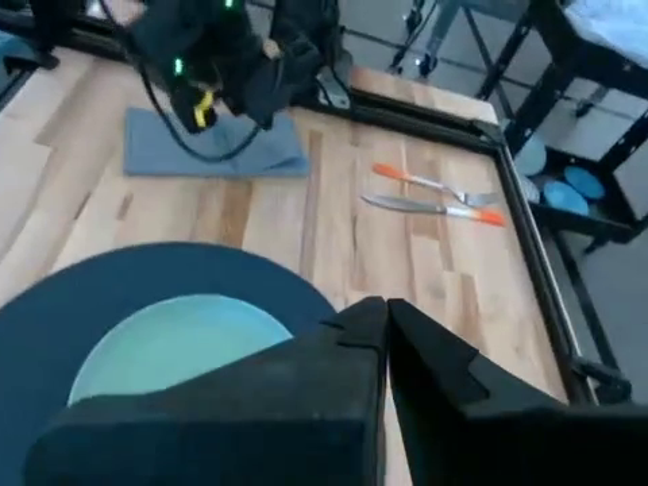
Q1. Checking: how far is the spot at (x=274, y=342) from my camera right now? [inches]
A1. roughly 17.0 in

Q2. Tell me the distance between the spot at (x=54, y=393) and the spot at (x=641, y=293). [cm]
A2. roughly 253.2 cm

